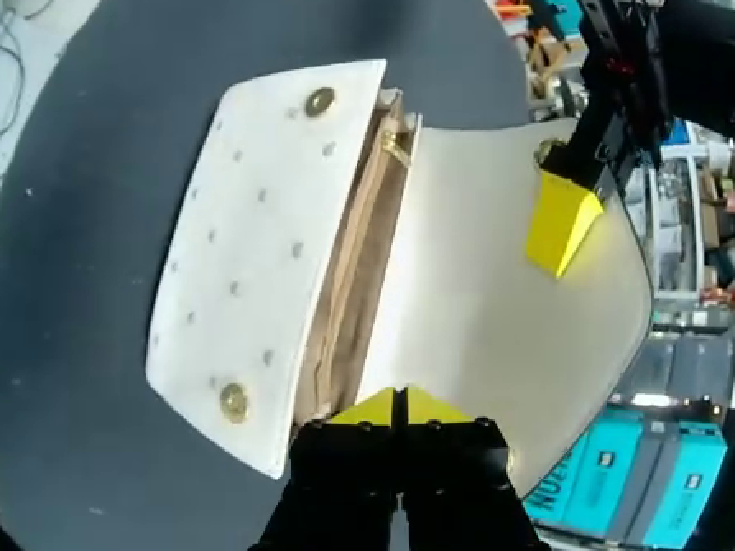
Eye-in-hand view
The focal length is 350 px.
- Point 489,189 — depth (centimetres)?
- 16.1 cm
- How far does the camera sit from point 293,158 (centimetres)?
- 17.0 cm
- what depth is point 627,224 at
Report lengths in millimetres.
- 114 mm
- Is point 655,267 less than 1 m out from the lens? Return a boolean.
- false
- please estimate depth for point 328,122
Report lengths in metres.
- 0.164 m
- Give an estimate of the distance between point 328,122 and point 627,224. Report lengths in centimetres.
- 14.9 cm
